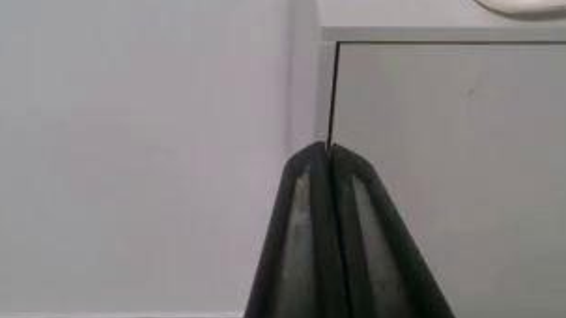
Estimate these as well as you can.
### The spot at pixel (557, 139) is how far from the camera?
~14.7 inches.

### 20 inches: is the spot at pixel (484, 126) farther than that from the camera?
No.

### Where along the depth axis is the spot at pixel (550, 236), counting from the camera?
~17.1 inches.

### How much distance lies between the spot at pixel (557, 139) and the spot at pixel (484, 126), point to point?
~2.0 inches.

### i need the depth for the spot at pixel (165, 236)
~31.2 inches.

